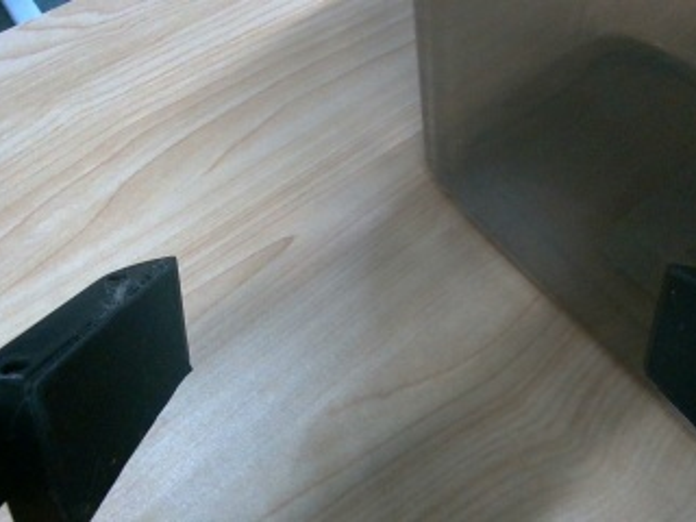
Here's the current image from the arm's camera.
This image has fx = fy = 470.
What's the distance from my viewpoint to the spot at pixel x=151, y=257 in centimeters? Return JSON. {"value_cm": 17.4}
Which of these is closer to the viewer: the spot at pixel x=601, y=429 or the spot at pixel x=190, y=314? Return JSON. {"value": "spot at pixel x=601, y=429"}
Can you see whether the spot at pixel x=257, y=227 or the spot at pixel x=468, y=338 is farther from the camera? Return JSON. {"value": "spot at pixel x=257, y=227"}
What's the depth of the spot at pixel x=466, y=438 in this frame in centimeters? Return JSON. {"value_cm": 13.5}
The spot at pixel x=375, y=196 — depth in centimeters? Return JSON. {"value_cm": 17.7}
